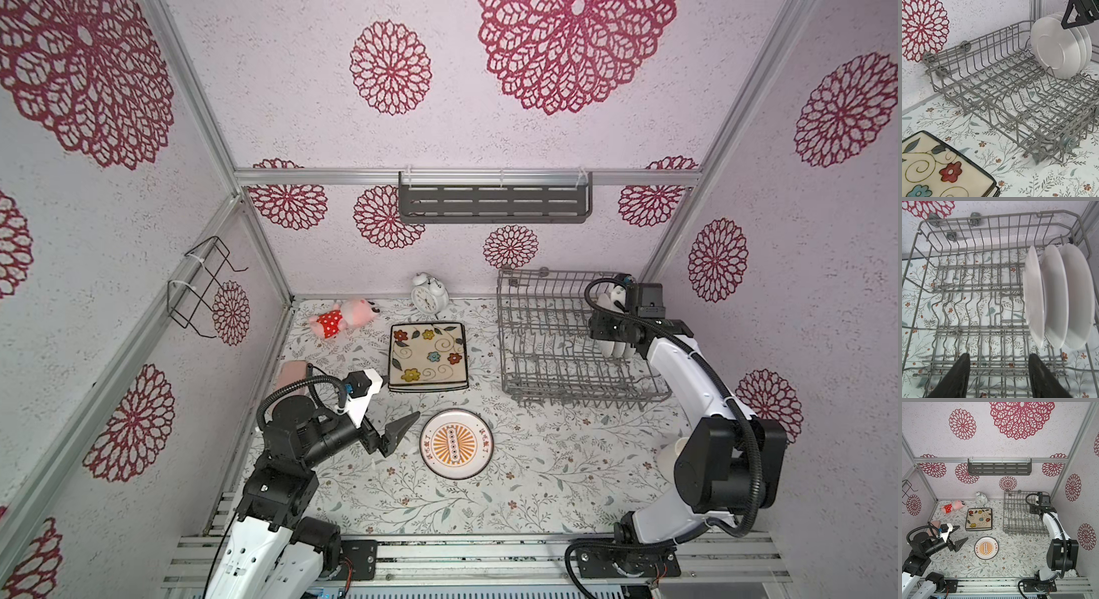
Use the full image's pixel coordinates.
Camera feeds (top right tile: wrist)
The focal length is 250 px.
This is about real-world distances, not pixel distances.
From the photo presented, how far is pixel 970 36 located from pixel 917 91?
0.23 m

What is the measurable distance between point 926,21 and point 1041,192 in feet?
1.65

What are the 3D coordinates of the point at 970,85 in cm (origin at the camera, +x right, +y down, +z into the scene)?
(-8.3, -3.5, 75.3)

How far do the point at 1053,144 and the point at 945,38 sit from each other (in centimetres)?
43.8

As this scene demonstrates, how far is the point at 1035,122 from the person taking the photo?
601mm

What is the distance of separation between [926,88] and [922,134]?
0.26 meters

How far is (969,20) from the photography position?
791 mm

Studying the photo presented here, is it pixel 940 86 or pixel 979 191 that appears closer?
pixel 979 191

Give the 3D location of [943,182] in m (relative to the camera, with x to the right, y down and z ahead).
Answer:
(-0.091, 0.132, 0.435)

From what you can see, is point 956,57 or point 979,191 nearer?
point 979,191

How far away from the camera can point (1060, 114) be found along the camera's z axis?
61.7cm

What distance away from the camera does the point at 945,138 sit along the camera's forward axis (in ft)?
1.94

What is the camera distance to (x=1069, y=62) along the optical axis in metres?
0.68

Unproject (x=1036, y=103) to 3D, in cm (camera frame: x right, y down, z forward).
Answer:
(9.5, 1.3, 65.2)

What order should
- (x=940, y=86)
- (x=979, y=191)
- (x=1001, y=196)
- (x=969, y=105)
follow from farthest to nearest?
(x=940, y=86)
(x=969, y=105)
(x=1001, y=196)
(x=979, y=191)

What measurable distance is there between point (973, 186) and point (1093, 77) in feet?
1.66

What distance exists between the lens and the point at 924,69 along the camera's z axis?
737 mm

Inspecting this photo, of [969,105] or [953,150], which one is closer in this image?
[953,150]

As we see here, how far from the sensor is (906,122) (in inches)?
25.51

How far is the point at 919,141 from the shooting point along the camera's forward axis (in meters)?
0.51

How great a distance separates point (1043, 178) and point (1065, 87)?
31.0 cm

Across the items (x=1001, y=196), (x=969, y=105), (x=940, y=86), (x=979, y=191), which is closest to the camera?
(x=979, y=191)

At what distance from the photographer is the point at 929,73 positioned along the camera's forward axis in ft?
2.44
